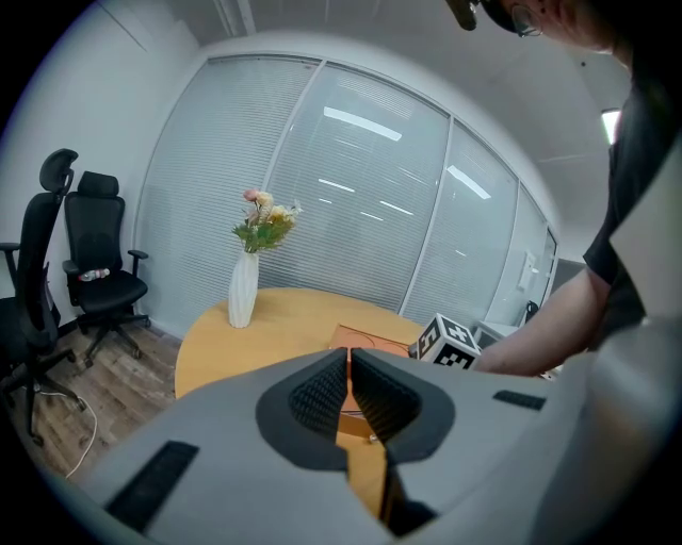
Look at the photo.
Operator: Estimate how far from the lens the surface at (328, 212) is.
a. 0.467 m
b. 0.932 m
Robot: b
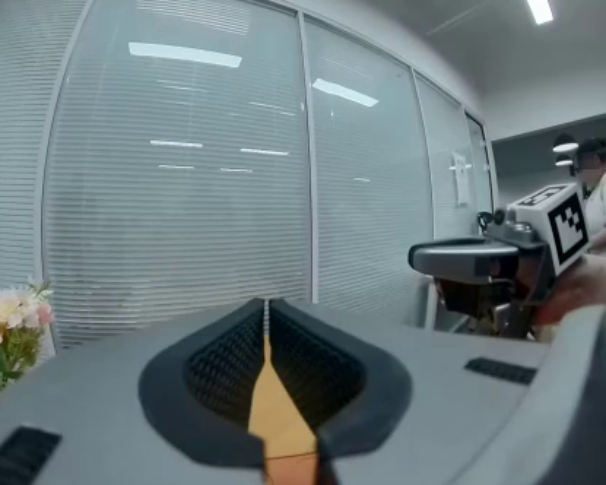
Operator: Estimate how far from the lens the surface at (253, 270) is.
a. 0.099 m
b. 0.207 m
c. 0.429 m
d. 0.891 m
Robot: d
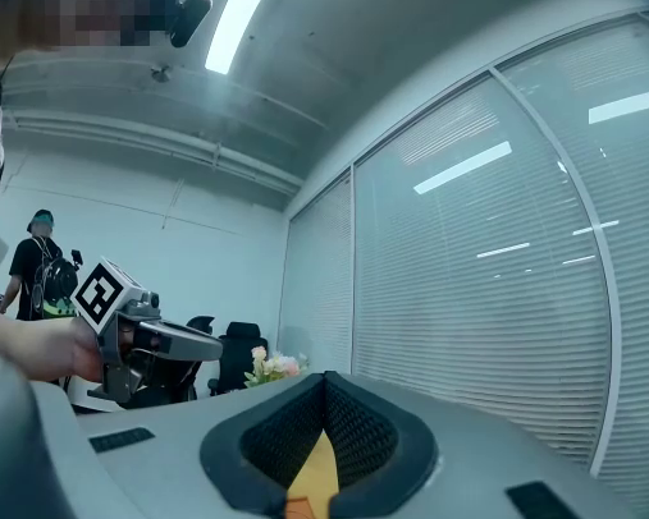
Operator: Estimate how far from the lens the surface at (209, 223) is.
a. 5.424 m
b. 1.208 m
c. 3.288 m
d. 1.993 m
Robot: d
